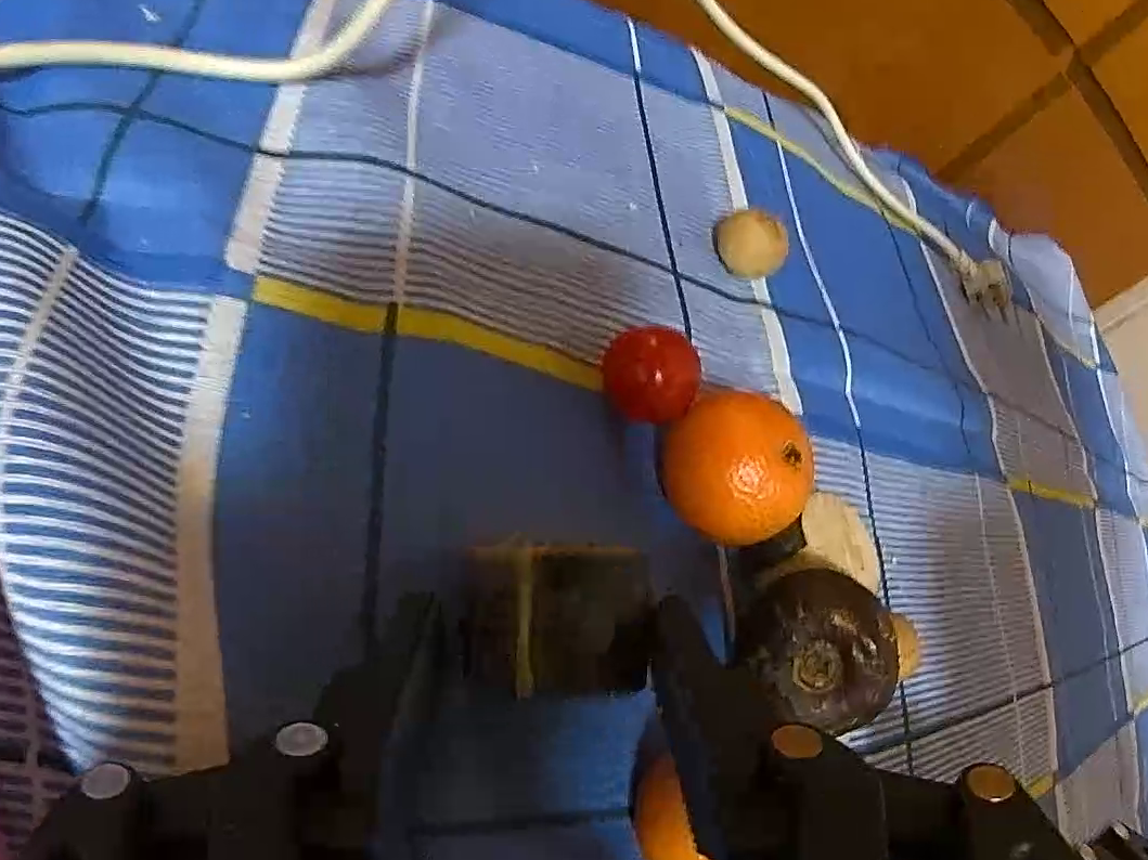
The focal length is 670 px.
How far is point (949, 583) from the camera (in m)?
0.218
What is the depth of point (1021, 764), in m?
0.203
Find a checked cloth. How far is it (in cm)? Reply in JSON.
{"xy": [131, 355], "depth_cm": 11.1}
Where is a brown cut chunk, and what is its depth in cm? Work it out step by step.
Pixel: (559, 625)
Edge pixels: (545, 696), (553, 545)
Size in the image = sqrt((553 - 545)^2 + (696 - 545)^2) = 151 px
Real size ≈ 2.5 cm
Depth = focal length * real size / size in the image = 670 * 2.5 / 151 = 11.1 cm
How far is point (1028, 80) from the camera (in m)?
0.307
